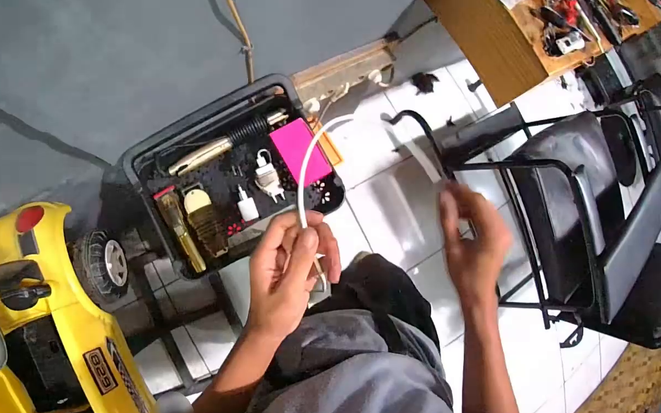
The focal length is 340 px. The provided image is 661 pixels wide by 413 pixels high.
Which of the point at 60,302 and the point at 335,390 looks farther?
the point at 60,302

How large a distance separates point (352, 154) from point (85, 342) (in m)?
1.145

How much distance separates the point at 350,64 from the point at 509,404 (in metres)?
0.705

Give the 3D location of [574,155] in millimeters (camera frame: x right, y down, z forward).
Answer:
(778, -162, 846)

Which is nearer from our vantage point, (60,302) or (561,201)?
(60,302)

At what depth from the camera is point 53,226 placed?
0.446 meters

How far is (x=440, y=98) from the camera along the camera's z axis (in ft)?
4.751

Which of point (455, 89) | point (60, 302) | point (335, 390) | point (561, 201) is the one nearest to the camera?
point (335, 390)

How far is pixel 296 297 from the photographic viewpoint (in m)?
0.299

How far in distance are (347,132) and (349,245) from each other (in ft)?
1.481

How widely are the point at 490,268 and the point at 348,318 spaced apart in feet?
0.641

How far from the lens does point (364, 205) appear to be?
53.17 inches

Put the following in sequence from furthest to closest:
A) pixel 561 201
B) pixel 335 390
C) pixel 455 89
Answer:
pixel 455 89
pixel 561 201
pixel 335 390

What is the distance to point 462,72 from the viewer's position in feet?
4.867

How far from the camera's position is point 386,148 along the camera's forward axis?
1382mm

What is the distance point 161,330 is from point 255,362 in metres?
1.042

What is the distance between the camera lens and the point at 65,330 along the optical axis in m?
0.383

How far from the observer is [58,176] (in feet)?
1.650

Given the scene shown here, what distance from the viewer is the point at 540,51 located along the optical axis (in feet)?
1.606

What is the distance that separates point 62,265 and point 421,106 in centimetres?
142.6

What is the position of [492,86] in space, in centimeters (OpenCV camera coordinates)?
(35.8, -25.3, 63.5)

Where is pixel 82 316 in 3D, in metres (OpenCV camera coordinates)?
(-0.404, 0.184, 0.427)
